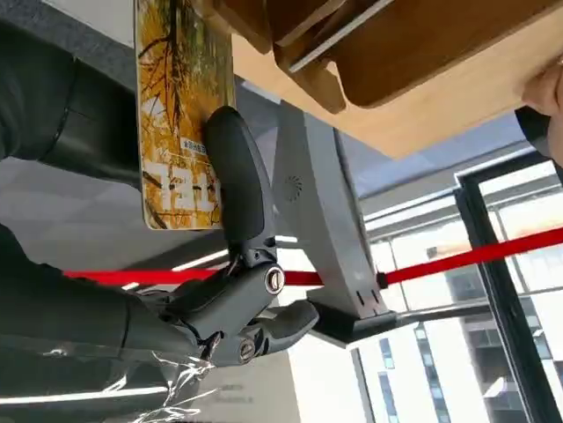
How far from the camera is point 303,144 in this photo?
50.73 inches

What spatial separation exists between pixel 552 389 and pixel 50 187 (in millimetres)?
3674

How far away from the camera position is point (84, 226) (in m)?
2.899

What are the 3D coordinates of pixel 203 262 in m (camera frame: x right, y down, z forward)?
(-0.769, 0.496, 3.678)

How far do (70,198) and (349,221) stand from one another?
1893 mm

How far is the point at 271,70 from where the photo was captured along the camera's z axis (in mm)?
315

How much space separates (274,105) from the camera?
66.94 inches

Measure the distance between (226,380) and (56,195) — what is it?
207.1 centimetres

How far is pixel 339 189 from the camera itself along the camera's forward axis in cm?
137.6

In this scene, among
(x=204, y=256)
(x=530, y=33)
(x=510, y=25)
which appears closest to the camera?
(x=510, y=25)

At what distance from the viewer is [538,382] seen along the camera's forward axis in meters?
2.834

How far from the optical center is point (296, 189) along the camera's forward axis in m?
1.288

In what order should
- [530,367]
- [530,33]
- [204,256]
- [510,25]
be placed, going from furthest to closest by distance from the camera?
[204,256] → [530,367] → [530,33] → [510,25]

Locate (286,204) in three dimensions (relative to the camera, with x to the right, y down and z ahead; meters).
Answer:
(0.013, -0.025, 1.310)

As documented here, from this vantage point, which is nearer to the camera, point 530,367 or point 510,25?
point 510,25

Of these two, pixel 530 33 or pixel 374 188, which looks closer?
pixel 530 33

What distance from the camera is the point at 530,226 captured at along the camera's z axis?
332.2 cm

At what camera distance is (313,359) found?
3.175 metres

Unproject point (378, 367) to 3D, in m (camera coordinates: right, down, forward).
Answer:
(0.934, 1.511, 3.765)

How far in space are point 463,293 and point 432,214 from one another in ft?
2.467

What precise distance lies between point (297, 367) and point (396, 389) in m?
1.235

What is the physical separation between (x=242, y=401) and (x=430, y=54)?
135.04 inches

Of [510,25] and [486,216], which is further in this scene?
[486,216]
